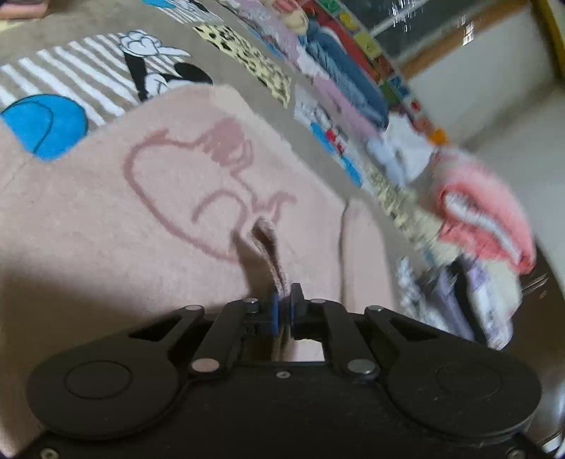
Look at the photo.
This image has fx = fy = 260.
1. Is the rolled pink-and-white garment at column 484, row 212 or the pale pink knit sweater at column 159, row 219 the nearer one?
the pale pink knit sweater
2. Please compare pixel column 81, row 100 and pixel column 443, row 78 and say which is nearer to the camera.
pixel column 81, row 100
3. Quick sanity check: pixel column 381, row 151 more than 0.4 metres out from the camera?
yes
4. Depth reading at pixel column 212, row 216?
about 0.187 metres
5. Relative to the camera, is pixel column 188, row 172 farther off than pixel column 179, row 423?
yes
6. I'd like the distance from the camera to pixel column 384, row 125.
about 1.156 metres
